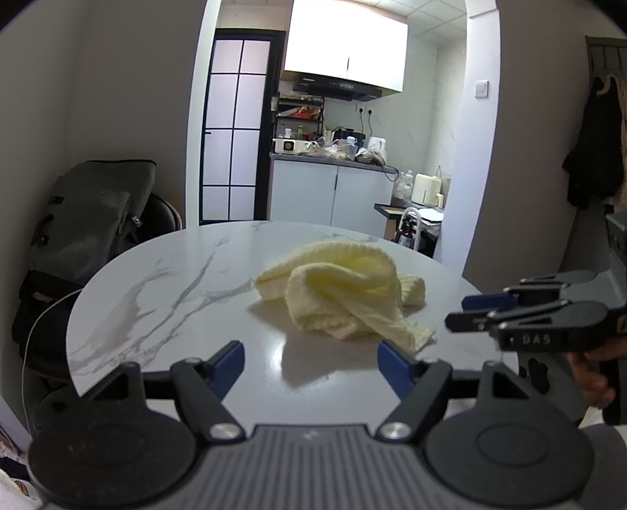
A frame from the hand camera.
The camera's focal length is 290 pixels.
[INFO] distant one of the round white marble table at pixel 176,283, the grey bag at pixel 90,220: The grey bag.
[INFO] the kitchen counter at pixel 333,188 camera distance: 2.16 metres.
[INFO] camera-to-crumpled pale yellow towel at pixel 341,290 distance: 0.26 metres.
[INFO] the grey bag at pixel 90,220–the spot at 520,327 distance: 0.86 metres.
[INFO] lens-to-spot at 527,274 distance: 1.30 metres.
